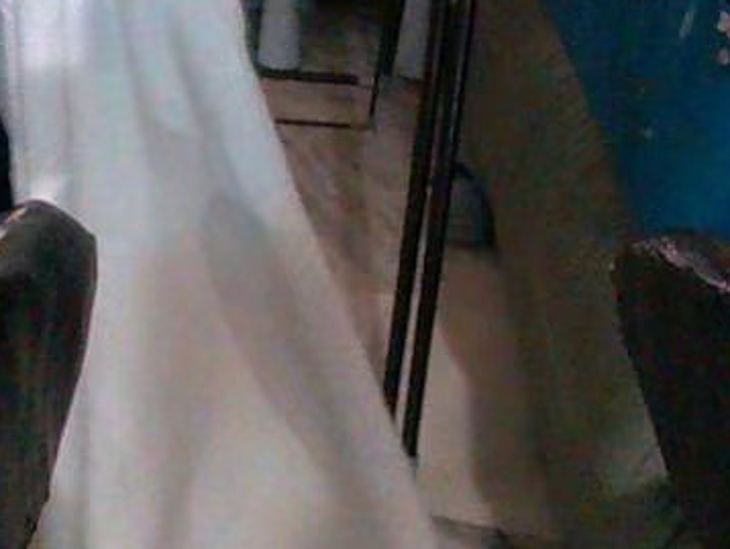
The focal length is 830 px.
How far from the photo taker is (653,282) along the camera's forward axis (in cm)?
9.6

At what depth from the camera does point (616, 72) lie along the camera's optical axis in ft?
1.949

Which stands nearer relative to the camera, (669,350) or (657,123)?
(669,350)

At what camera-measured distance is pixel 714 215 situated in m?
0.489

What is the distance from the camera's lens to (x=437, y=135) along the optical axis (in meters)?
0.702

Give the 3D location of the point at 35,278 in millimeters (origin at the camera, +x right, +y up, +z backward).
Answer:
(-32, 0, -77)

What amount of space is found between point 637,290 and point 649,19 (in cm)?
49.4

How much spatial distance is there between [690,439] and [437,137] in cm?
62.7

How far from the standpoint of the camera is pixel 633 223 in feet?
1.878

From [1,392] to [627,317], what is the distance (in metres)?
0.073

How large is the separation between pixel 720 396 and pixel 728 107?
0.422 meters

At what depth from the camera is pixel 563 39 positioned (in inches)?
27.38

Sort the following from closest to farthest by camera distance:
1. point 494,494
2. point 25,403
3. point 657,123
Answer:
1. point 25,403
2. point 657,123
3. point 494,494

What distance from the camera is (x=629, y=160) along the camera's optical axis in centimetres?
57.9

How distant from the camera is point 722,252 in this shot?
93 millimetres

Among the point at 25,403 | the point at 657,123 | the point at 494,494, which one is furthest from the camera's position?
the point at 494,494

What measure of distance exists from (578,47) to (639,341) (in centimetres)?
61.0

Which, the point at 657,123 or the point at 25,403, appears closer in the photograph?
the point at 25,403

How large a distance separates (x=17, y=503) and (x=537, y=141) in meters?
0.685

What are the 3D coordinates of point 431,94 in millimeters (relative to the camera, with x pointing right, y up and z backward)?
(54, 150, -689)

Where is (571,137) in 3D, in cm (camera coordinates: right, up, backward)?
(16.1, 10.8, -66.2)

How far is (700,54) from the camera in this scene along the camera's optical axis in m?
0.481
